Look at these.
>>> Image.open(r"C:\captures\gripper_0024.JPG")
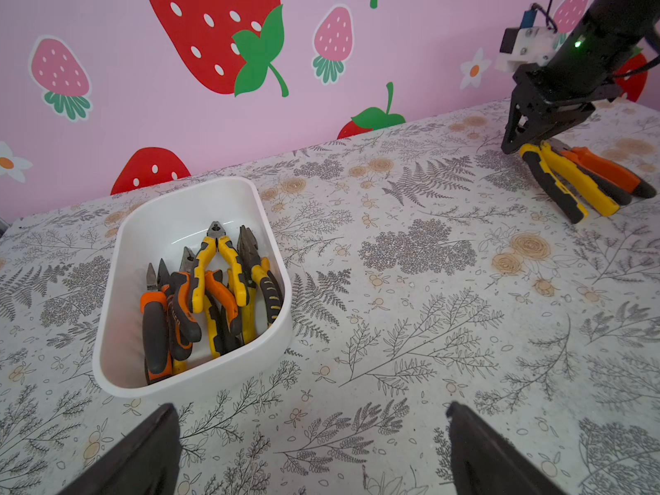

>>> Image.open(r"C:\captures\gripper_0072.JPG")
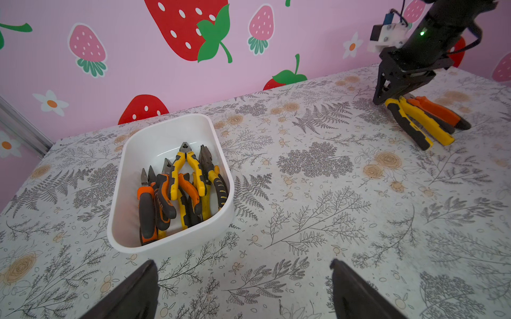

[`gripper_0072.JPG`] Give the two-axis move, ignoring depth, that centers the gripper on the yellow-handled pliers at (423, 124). Right: 32.6cm, then up: 0.2cm.
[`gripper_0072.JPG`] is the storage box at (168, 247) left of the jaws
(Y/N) Y.
